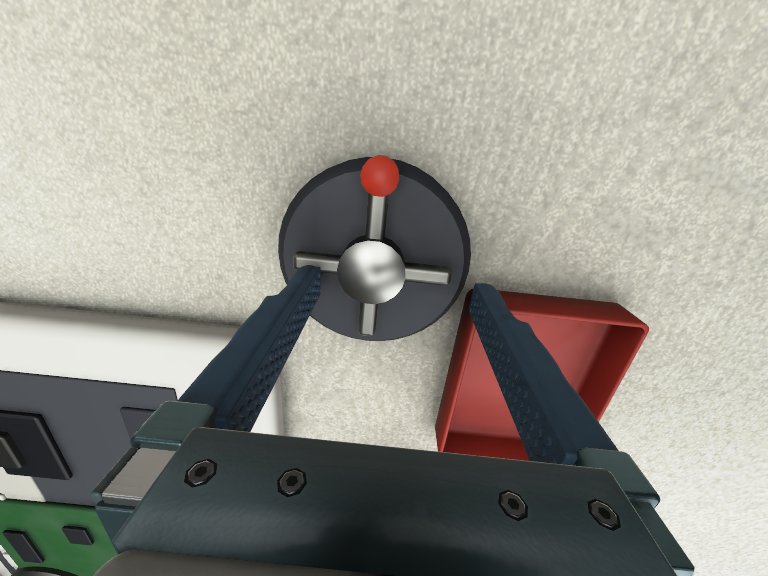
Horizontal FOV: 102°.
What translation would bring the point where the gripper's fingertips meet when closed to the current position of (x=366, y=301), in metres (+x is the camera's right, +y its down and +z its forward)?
(-0.016, 0.007, 0.001)

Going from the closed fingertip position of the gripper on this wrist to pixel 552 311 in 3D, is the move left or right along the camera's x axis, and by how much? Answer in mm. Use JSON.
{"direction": "right", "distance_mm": 89}

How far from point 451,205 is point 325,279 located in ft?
0.262

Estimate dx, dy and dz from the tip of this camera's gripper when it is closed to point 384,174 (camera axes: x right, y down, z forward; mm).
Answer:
(-6, -51, -28)

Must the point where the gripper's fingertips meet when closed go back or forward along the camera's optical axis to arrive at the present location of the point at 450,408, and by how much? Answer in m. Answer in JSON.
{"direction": "forward", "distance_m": 0.041}

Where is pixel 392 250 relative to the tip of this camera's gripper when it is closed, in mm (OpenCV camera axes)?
(-2, -19, -11)

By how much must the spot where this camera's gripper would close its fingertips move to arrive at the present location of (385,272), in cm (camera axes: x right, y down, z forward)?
(-0.6, -0.8, -1.0)

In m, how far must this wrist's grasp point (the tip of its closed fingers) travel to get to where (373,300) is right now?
0.014

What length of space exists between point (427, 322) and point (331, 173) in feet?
0.326

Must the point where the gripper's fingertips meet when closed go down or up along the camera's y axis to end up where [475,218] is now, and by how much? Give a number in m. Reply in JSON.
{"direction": "up", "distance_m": 0.041}

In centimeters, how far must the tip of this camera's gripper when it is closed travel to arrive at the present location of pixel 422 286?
1.8

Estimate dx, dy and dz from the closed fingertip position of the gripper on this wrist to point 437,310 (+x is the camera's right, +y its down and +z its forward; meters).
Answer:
(0.025, 0.013, 0.016)

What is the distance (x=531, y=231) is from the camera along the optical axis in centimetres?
18.3

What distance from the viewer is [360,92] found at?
0.157m

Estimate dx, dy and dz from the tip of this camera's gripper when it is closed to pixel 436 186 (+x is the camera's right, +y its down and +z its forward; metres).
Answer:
(0.020, -0.052, -0.010)

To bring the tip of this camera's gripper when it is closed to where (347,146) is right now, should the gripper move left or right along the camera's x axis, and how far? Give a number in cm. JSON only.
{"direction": "left", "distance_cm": 2.6}

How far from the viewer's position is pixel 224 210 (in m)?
0.185

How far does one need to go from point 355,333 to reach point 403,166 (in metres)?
0.100

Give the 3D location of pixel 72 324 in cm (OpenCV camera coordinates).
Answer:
(-19.8, 2.3, 19.8)

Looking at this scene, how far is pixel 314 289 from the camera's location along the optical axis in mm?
152
